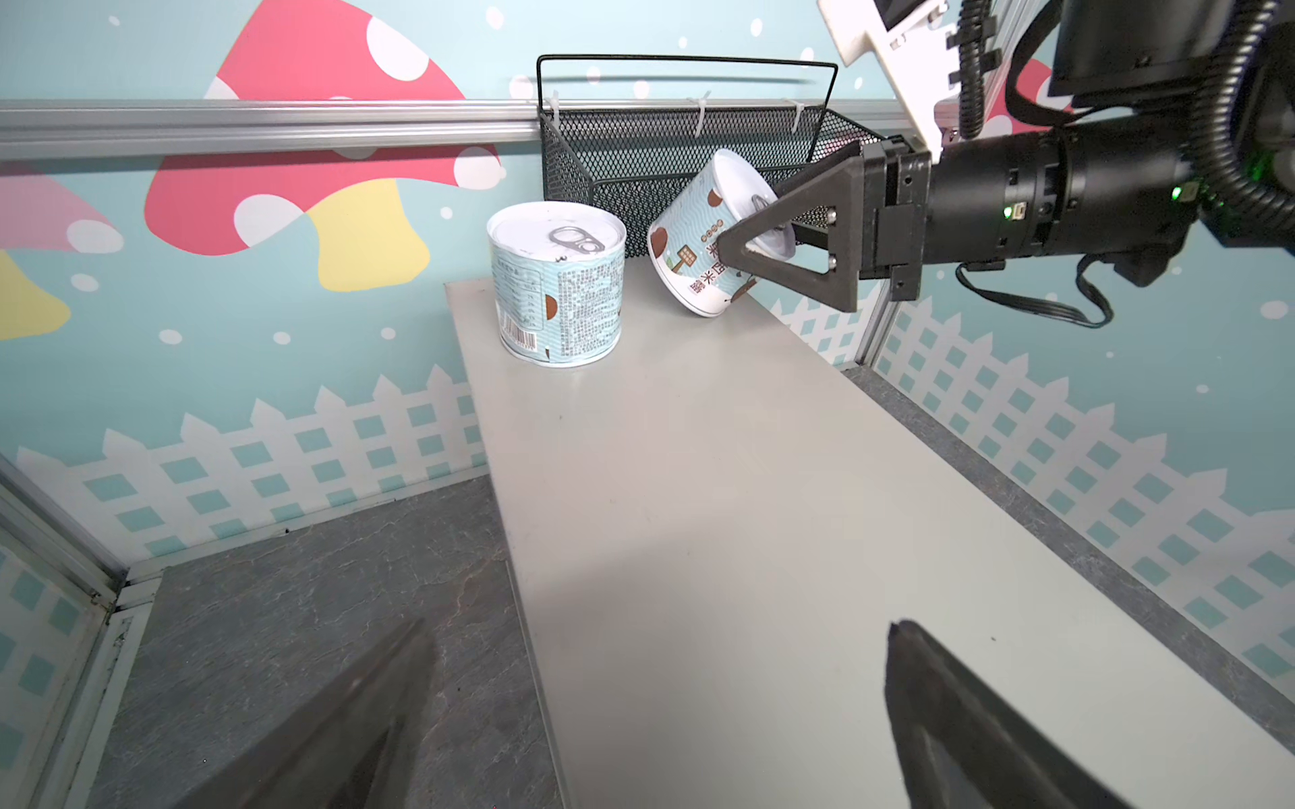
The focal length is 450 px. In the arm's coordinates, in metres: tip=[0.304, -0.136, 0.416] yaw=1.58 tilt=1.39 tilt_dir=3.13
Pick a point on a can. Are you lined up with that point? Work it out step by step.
Can: at (726, 192)
Spot straight below the gripper: (638, 755)
Offset right in the picture ≈ 0.041 m
Offset up in the picture ≈ 0.221 m
Picture right, in the arm's axes = (cos(yaw), sin(yaw)) = (cos(1.58), sin(1.58)) = (-0.009, 1.000)
Picture up, in the arm's axes = (-sin(yaw), cos(yaw)) = (-1.000, -0.009)
Move = offset right × picture right + offset up × picture up = 0.041 × (-0.009, 1.000) + 0.221 × (-1.000, -0.009) = (-0.221, 0.039) m
Target = tip + move = (0.304, -0.136) + (-0.221, 0.039) = (0.083, -0.097) m
Length of the move = √((-0.221)² + 0.039²) = 0.224 m
Lined up (within 0.02 m)? 0.224 ≥ 0.02, so no
